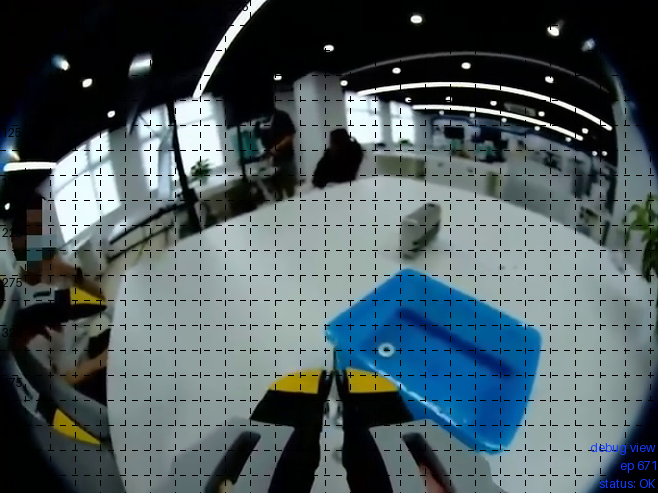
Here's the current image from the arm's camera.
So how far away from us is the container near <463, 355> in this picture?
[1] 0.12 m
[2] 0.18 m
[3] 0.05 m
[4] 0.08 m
[2] 0.18 m
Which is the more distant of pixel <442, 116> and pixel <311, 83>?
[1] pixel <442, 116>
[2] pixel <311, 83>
[1] pixel <442, 116>
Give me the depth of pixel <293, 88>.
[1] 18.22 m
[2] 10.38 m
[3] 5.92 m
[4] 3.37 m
[4] 3.37 m
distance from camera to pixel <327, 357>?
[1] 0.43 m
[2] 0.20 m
[2] 0.20 m
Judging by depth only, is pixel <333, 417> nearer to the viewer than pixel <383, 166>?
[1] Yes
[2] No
[1] Yes
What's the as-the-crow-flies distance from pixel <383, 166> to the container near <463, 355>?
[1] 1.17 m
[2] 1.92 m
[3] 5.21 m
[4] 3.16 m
[4] 3.16 m
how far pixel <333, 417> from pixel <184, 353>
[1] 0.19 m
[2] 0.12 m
[1] 0.19 m
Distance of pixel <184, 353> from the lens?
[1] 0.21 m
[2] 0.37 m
[1] 0.21 m
